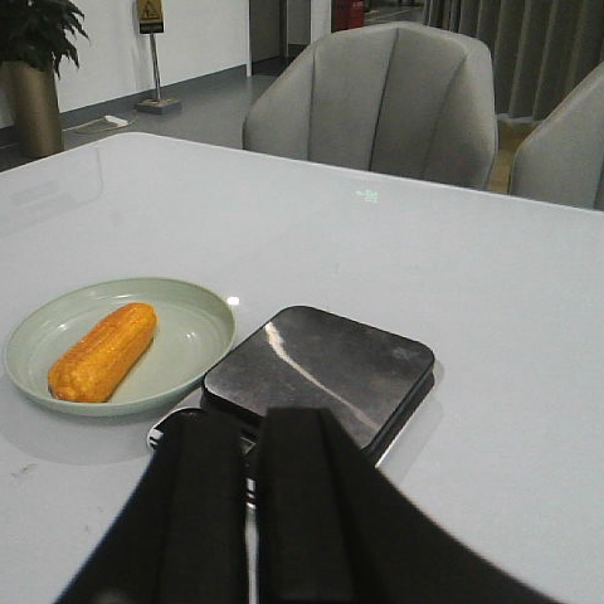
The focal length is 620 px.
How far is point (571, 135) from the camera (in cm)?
99.7
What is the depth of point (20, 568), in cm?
37.1
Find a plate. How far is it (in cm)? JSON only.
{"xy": [195, 330], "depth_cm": 57.1}
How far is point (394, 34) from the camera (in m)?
1.203
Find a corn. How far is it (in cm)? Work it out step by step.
Location: (95, 365)
Edge pixels: (87, 335), (126, 374)
Size in pixels = sqrt((126 - 87)**2 + (374 - 335)**2) = 55 px
Real size ~ 4.5 cm
Distance from the camera = focal length * real size / size in pixels = 620 * 4.5 / 55 = 50.7 cm
